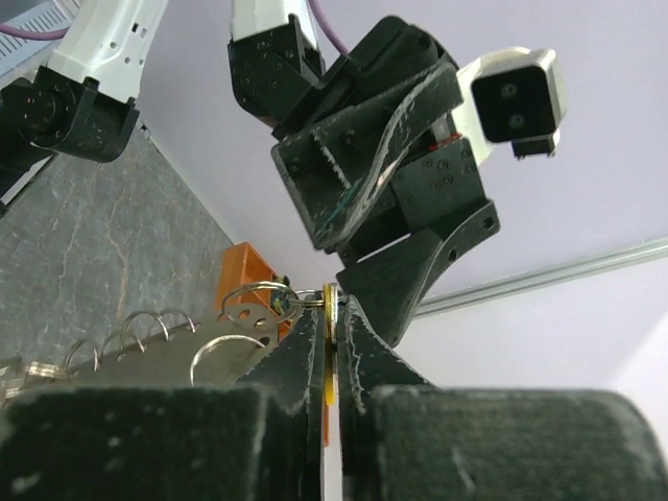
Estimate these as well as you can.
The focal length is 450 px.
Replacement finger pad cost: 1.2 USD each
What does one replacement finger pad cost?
One replacement finger pad costs 1.2 USD.
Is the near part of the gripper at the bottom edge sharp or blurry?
It's blurry, being very close to the camera.
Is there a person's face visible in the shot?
No, no face visible
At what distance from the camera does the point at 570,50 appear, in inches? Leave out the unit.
26.4
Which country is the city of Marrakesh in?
Marrakesh is in Morocco.
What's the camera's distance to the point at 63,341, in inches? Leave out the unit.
18.5
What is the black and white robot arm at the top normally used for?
Gripping and moving objects
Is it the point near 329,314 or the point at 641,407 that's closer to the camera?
point near 329,314
